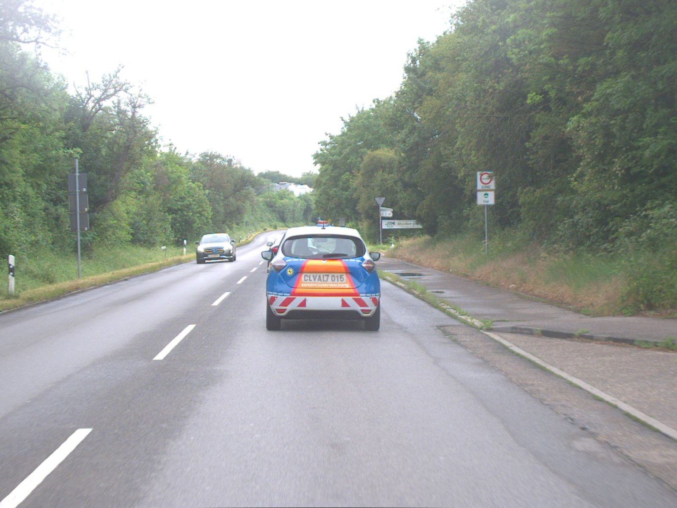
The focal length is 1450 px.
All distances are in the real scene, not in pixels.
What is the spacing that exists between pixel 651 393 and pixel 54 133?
4660 centimetres

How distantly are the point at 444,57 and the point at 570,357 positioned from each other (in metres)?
45.1

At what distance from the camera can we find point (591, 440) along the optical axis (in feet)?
35.5

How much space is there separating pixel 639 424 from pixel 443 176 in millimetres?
46721

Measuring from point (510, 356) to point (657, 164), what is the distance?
34.5ft

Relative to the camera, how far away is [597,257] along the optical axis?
30.0 metres

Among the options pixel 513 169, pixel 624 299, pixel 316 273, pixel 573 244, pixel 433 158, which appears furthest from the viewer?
pixel 433 158

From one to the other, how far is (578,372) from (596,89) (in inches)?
600

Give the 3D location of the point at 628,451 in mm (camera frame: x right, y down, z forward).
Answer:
(2036, 1382, 10235)

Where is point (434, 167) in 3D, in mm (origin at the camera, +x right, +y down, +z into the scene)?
(3873, -3490, 58693)

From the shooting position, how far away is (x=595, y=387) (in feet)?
46.7

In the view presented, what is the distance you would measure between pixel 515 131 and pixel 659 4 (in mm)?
10439

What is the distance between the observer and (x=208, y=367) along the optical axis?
15.9m

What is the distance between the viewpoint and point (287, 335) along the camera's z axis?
20448 millimetres

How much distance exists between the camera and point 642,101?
83.1ft

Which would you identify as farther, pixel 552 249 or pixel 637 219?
pixel 552 249

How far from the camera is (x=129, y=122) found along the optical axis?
68.8m

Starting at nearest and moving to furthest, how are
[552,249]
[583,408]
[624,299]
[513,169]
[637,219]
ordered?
[583,408]
[624,299]
[637,219]
[552,249]
[513,169]

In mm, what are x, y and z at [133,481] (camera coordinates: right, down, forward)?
(-1238, 1359, 8719)

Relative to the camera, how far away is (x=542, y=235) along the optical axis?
131 feet

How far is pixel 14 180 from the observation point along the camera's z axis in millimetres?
51898

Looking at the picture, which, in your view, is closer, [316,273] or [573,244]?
[316,273]

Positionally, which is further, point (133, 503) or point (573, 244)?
point (573, 244)
